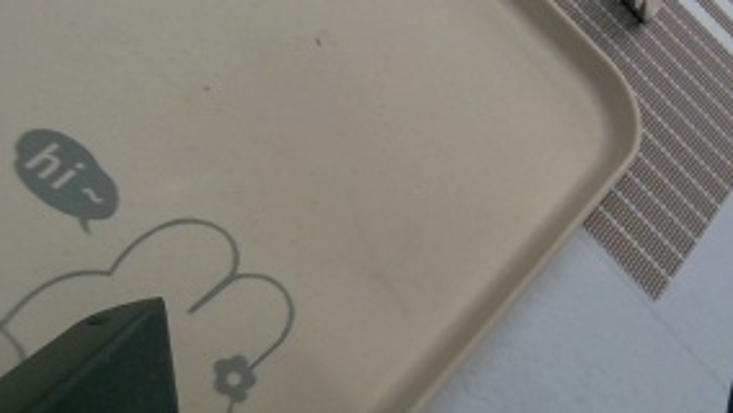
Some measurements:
Query: Picture the camera frozen in place: which way must the speech bubble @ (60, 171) move to reach the horizontal centre of the image? Format: JSON
Result: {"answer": "right"}
Query: To head to the striped placemat @ (716, 63), should the beige tray @ (349, 138) move down or up in the image? Format: JSON
Result: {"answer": "up"}
Query: The gripper's maximum opening is 30 millimetres. Is the speech bubble too wide to go between the fingers? Format: JSON
Result: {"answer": false}
